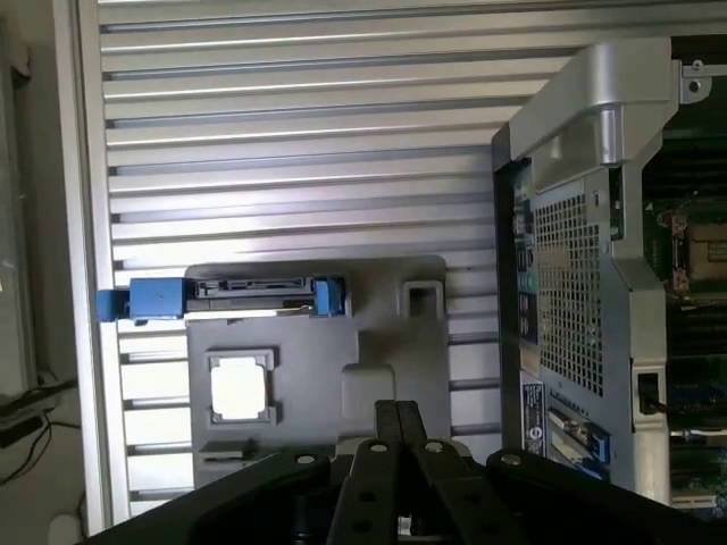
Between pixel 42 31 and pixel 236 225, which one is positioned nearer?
pixel 236 225

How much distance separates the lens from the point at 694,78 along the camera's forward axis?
0.209m

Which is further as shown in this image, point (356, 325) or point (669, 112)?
point (356, 325)

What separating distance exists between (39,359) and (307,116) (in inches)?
49.01

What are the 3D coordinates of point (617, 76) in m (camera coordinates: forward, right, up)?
(0.208, 0.120, 0.095)

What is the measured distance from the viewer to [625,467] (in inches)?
8.52

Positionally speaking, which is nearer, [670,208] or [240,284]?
[240,284]

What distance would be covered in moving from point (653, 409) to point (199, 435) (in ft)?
1.062

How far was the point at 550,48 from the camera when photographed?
0.372m

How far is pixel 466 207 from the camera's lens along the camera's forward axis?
0.374m

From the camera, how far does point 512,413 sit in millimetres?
360

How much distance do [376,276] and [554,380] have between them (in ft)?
0.509

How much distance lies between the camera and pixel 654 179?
1.168 feet

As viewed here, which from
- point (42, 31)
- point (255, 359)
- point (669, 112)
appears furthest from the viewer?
point (42, 31)

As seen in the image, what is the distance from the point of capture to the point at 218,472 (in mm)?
365

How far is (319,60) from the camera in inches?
14.63

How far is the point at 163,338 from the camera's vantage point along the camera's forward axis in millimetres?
375

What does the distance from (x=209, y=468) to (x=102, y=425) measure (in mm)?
103

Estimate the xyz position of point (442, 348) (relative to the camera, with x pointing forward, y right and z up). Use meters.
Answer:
(0.371, 0.066, -0.058)

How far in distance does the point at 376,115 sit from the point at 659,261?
0.260 metres

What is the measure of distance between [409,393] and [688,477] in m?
0.238

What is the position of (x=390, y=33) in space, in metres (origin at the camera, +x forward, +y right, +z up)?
(0.371, 0.023, 0.204)

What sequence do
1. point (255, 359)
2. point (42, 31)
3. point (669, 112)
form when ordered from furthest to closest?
1. point (42, 31)
2. point (255, 359)
3. point (669, 112)
